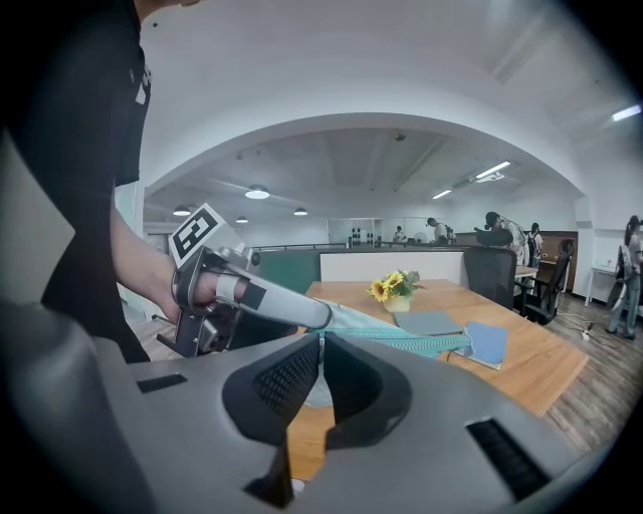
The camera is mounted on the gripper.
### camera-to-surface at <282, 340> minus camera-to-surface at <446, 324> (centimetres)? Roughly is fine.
-33

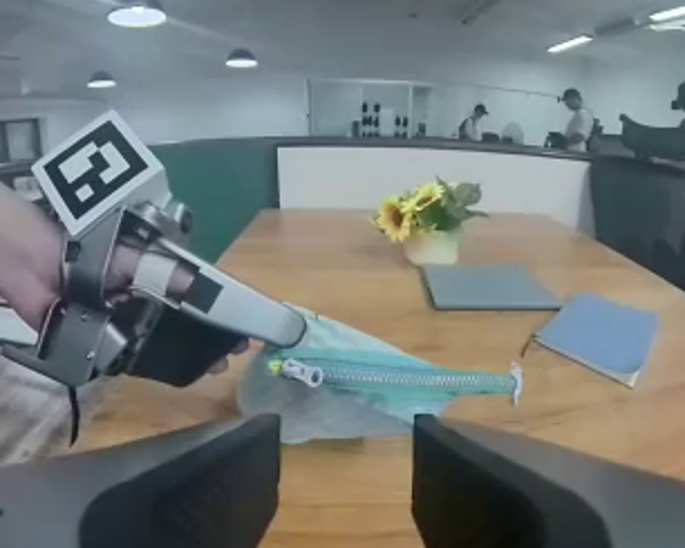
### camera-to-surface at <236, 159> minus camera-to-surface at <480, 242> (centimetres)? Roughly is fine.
22

